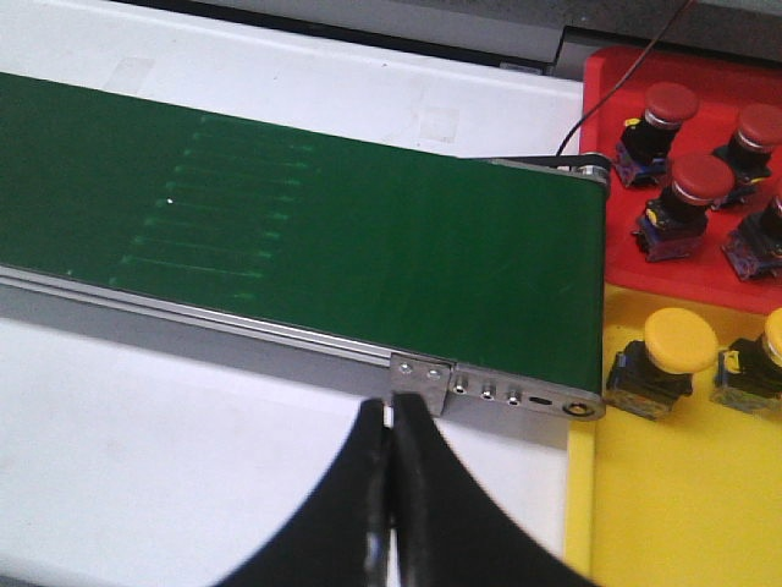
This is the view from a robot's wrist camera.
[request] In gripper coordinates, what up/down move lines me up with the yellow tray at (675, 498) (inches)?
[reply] Down: 6.6 inches
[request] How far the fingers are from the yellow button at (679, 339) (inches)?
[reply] 9.9 inches
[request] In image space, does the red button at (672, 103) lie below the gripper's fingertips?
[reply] No
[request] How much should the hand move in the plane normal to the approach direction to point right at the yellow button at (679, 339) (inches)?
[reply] Right: 5.9 inches; down: 2.7 inches
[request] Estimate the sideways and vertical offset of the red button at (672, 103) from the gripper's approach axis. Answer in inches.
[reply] Right: 7.6 inches; up: 1.5 inches
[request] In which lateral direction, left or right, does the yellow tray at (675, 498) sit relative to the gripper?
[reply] Right
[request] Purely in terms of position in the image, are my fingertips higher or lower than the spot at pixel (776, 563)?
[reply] Higher
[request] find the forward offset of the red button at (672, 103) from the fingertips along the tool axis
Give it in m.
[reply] 0.341 metres
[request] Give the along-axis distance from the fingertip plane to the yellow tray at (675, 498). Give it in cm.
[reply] 18.4 centimetres
